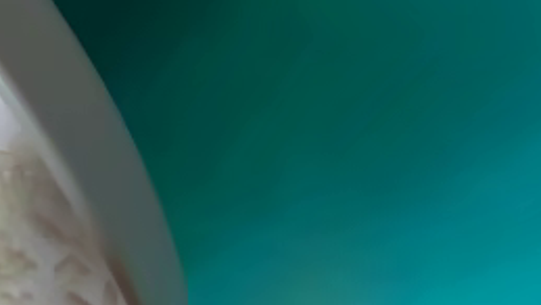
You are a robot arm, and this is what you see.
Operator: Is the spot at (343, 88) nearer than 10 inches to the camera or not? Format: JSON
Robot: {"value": true}
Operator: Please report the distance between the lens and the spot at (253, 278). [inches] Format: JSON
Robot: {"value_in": 8.4}
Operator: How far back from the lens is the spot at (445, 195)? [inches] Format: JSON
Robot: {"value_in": 7.7}
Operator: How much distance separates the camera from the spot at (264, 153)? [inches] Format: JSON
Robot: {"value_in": 7.8}
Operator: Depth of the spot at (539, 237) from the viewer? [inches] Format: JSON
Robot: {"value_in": 7.8}
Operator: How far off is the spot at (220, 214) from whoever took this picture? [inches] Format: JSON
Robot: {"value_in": 8.2}
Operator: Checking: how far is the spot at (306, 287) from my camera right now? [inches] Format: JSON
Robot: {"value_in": 8.4}
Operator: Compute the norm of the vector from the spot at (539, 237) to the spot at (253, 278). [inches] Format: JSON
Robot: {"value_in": 3.3}
